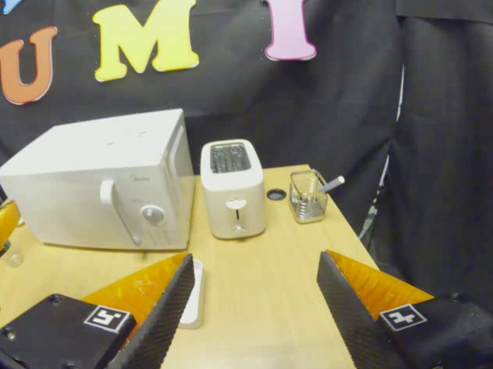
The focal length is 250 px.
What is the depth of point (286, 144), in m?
0.877
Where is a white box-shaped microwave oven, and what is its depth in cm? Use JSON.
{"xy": [99, 179], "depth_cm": 37.4}
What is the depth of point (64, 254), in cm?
45.2
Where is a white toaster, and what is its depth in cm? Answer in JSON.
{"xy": [231, 163], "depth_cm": 54.2}
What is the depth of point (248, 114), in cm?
81.5
